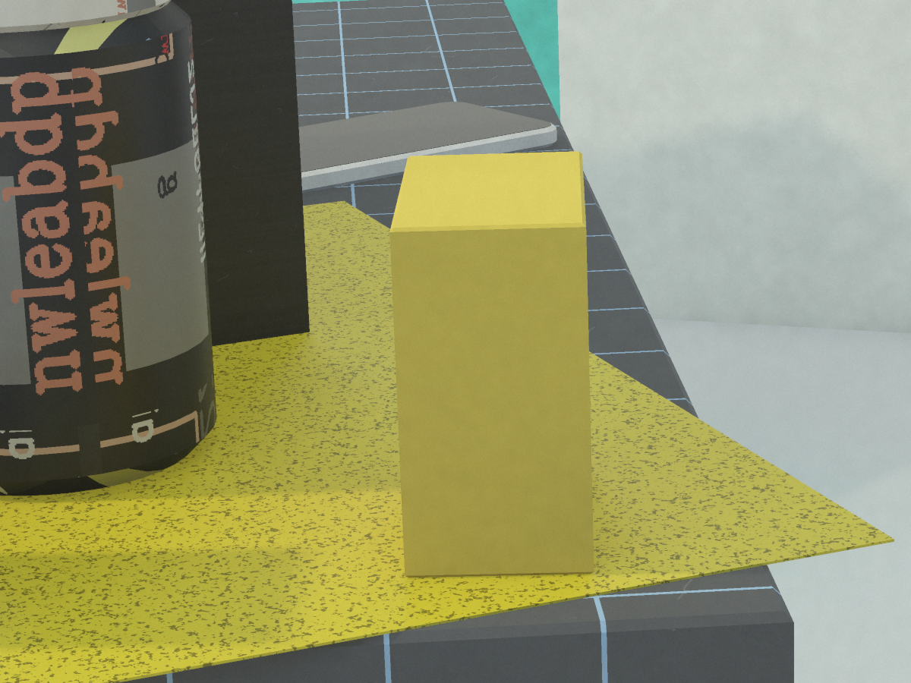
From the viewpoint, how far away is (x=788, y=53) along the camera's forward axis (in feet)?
13.010

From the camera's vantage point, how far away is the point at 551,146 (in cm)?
107.5

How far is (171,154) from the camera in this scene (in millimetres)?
675

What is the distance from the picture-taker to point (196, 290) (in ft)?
2.275

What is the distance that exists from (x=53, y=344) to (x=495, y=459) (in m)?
0.128

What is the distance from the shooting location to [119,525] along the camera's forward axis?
65.8cm

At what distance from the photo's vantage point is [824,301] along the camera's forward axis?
4054mm

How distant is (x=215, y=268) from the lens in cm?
80.3

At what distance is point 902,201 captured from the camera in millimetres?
3971

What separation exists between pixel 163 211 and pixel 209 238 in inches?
4.93

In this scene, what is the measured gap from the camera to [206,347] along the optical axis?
70.4 centimetres

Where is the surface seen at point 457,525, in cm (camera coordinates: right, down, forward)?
(0.0, 4.3, 61.2)

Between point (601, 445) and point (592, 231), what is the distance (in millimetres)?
241

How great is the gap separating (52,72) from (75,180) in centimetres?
2.8

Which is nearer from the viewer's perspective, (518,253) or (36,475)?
(518,253)

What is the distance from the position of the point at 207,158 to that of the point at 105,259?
0.134 m

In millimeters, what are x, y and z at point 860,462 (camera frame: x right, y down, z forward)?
(529, 158, 3457)

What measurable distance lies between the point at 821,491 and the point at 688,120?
87.6 cm

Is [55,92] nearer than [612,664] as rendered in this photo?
No

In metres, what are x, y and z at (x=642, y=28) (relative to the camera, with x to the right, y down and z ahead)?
(0.285, -0.477, 4.029)

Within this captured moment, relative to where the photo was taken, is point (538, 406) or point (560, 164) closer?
point (538, 406)
